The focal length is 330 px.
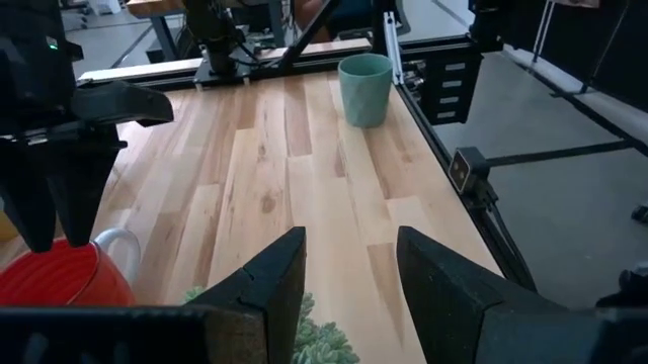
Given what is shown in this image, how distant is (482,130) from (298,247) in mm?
2184

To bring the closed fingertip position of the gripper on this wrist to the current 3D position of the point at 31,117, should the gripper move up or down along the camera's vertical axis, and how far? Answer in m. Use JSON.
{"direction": "up", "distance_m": 0.063}

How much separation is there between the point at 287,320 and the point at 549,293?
1457 mm

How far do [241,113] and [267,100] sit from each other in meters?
0.07

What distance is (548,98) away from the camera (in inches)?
88.32

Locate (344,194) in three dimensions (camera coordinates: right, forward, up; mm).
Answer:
(26, 451, -13)

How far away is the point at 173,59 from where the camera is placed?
5.890ft

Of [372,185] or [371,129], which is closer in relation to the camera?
[372,185]

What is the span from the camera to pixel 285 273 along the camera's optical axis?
0.236 ft

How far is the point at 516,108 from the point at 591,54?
0.64 metres

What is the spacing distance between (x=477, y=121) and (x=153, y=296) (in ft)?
7.03

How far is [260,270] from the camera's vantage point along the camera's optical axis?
0.240ft

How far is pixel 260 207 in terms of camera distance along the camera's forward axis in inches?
17.53

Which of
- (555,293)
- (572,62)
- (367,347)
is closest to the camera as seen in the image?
(367,347)

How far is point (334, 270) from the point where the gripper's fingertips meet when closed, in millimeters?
266

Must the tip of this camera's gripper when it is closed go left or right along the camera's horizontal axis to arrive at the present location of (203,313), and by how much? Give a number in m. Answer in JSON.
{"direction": "left", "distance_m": 0.023}

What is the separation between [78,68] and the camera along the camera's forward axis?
3.45 metres

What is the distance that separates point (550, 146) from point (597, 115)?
0.50m

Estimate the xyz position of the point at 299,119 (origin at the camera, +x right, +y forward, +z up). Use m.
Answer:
(-0.050, 0.608, 0.121)

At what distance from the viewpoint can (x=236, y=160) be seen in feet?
1.74

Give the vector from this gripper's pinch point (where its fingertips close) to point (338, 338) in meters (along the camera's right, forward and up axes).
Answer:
(0.000, 0.139, -0.098)

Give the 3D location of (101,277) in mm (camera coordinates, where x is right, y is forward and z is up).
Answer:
(-182, 264, -75)

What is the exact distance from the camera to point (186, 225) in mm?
432

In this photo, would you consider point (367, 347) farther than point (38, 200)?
Yes

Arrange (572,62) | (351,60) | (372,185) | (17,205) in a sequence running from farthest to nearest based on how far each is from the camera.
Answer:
(572,62), (351,60), (372,185), (17,205)

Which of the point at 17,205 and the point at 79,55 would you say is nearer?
the point at 17,205

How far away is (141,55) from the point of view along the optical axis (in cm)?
358.3
